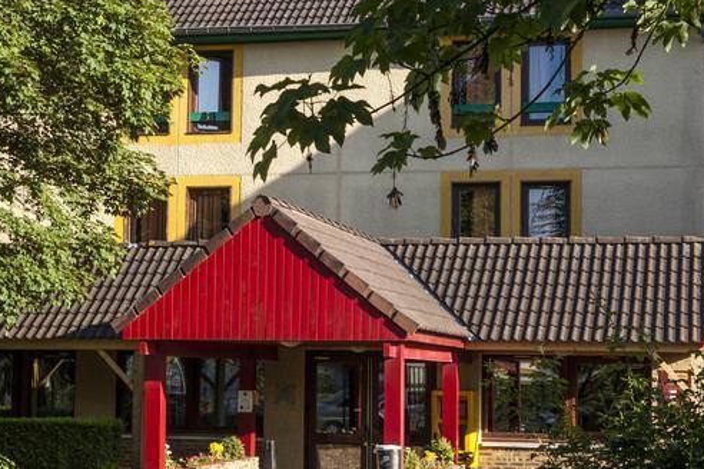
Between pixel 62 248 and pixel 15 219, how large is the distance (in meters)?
0.84

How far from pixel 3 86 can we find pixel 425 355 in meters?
7.05

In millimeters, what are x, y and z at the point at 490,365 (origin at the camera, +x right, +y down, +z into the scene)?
(955, 909, 10519)

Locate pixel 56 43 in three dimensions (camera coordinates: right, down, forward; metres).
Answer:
(-3.78, -2.45, 19.03)

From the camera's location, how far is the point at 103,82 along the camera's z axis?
1955 centimetres

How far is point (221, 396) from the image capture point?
85.7 ft

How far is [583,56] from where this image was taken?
28.1 meters

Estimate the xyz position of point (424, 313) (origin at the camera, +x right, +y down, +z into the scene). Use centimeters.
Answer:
(102, 113, 2151)

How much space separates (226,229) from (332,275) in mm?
1663

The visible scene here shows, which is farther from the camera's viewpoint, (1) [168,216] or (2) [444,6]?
(1) [168,216]

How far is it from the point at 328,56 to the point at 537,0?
23.9m

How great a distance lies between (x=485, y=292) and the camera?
81.1 feet

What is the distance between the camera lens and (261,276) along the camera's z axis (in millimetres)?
20372

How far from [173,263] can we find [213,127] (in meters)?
4.38

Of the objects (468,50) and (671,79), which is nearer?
(468,50)

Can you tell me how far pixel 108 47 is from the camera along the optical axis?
1914 centimetres

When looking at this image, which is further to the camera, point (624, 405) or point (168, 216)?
point (168, 216)

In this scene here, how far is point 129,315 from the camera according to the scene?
20.5 m

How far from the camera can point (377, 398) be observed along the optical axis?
25.3 m

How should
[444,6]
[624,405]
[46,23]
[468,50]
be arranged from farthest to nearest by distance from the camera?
[46,23]
[624,405]
[468,50]
[444,6]

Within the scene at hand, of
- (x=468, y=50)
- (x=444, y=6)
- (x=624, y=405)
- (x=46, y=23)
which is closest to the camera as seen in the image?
(x=444, y=6)

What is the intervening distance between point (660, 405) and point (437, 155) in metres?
2.50

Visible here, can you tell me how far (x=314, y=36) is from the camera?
2837 cm
